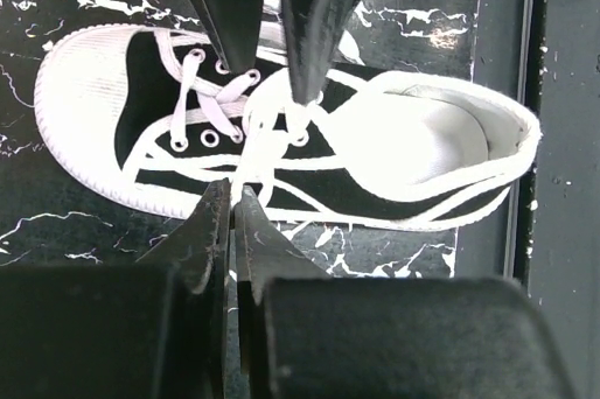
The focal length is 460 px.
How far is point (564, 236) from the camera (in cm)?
26.7
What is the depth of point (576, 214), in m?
0.27
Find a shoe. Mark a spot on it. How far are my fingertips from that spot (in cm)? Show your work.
Where the fingertips would meet: pixel (236, 196), depth ≈ 14.9 cm
Shoe: pixel (142, 114), depth ≈ 22.1 cm
Ahead = object depth − fingertip depth = 22.1 − 14.9 = 7.2 cm
Right of the fingertips ≈ -4.6 cm
Down from the fingertips ≈ -3.0 cm
Straight-line distance = √(ahead² + right² + down²) = √(7.2² + (-4.6)² + (-3.0)²) = 9.1 cm
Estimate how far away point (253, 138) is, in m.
0.19
